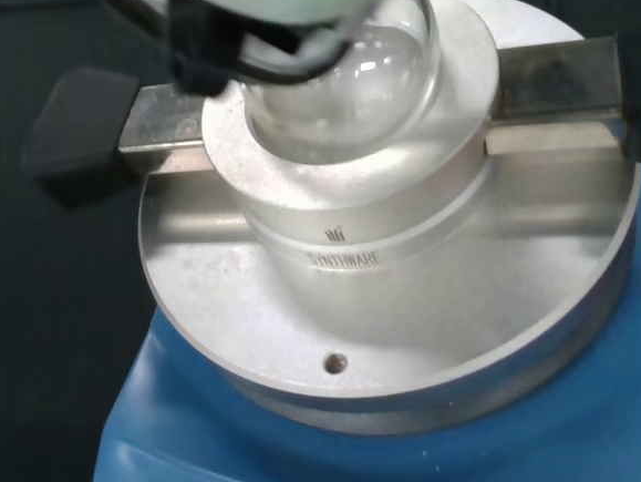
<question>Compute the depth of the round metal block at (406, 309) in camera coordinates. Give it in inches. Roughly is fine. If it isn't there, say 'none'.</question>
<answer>In camera coordinates, the round metal block at (406, 309) has a depth of 7 inches.</answer>
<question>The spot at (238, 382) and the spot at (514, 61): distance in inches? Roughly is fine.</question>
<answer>Going straight from the spot at (238, 382) to the spot at (514, 61) covers 4 inches.</answer>
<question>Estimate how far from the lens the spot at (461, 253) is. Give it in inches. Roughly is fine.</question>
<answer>From the viewpoint of this photo, the spot at (461, 253) is 7 inches away.</answer>
